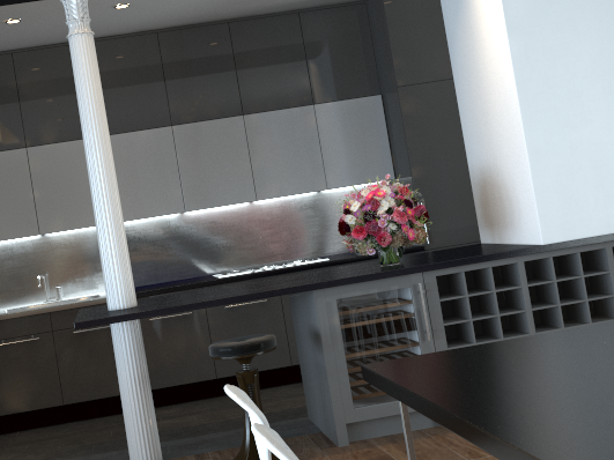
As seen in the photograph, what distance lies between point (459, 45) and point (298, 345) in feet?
7.27

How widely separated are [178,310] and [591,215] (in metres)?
2.45

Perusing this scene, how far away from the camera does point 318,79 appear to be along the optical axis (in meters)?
8.57

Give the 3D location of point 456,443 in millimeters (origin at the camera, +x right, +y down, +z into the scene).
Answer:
(784, 1132, 5635)

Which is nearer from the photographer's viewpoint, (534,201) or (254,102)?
(534,201)

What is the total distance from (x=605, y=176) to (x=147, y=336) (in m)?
3.61

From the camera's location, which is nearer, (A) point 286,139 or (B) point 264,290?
(B) point 264,290

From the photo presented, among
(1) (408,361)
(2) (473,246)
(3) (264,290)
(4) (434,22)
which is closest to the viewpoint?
(1) (408,361)

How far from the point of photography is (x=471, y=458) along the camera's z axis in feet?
17.4

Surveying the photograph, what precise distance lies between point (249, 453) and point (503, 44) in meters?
2.77

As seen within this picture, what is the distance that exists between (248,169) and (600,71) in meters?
3.21

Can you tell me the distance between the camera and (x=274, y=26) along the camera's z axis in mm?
8499

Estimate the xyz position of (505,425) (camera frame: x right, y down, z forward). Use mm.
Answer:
(515, 511, 2784)

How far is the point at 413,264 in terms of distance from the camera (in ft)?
20.1

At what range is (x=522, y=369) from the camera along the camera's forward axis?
353 cm

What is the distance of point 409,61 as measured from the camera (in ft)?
27.2

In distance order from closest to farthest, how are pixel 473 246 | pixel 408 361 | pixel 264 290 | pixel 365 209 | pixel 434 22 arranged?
pixel 408 361
pixel 264 290
pixel 365 209
pixel 473 246
pixel 434 22

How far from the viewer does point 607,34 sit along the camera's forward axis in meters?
6.16

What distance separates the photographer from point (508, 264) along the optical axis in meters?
6.09

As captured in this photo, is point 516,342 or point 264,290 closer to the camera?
point 516,342

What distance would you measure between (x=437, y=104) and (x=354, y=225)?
2.28 metres

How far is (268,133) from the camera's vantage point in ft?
27.8

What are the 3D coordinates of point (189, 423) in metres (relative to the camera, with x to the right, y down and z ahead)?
(-0.82, 1.34, 7.15)
